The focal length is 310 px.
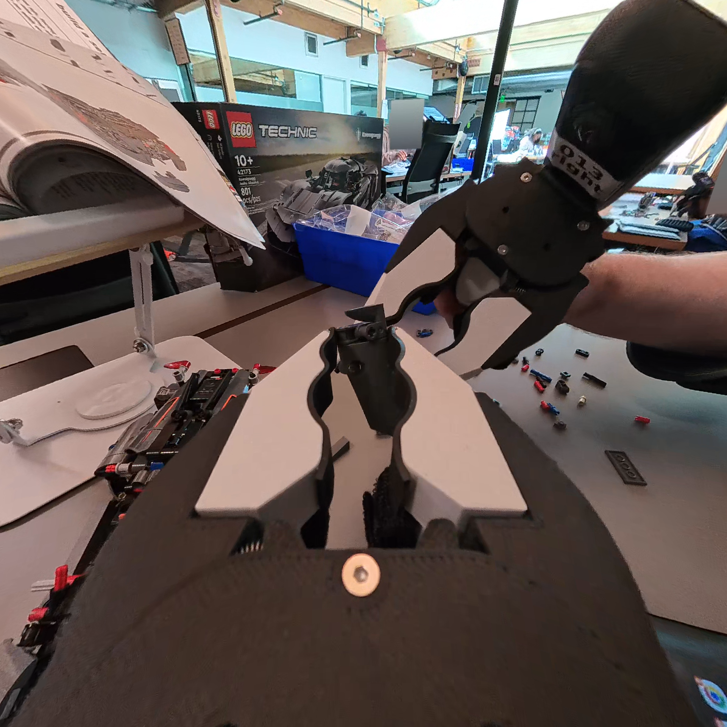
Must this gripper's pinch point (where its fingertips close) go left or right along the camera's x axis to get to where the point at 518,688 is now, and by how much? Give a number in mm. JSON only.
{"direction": "right", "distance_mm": 19}

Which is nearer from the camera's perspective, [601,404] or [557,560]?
[557,560]

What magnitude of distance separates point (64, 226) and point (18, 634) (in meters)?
0.238

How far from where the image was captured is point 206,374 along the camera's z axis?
28.0cm

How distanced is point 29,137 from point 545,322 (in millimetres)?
290

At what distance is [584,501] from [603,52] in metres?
0.126

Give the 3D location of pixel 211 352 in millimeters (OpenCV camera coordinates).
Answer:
(-192, -14, 384)

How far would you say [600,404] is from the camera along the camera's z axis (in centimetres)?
32.3

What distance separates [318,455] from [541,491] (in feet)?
0.165

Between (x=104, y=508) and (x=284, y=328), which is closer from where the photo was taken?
(x=104, y=508)

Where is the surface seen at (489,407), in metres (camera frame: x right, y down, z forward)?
(0.037, 0.013, 0.089)

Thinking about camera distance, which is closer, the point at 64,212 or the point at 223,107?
the point at 64,212

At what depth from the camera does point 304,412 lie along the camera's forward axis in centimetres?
8.7

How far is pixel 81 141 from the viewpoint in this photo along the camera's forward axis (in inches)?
6.80

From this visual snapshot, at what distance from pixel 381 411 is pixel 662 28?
15.7 centimetres

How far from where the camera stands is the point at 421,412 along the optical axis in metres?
0.086

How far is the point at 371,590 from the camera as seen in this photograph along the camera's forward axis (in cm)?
4.9

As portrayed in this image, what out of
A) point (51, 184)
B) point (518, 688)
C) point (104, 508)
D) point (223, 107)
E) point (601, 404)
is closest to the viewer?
point (518, 688)

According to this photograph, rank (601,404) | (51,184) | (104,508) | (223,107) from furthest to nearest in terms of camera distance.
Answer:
(223,107) → (601,404) → (104,508) → (51,184)

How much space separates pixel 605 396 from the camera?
0.333 meters

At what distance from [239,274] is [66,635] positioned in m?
0.547

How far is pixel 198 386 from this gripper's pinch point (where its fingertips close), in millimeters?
176

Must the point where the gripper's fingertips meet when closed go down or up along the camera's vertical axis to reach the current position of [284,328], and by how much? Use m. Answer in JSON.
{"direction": "up", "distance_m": 0.036}

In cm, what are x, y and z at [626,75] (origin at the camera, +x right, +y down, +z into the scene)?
(7.7, -8.5, 9.0)

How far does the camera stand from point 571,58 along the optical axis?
4749mm

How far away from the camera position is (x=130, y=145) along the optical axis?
273 millimetres

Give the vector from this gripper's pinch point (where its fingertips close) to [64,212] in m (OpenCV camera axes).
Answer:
(-0.196, -0.083, 0.048)
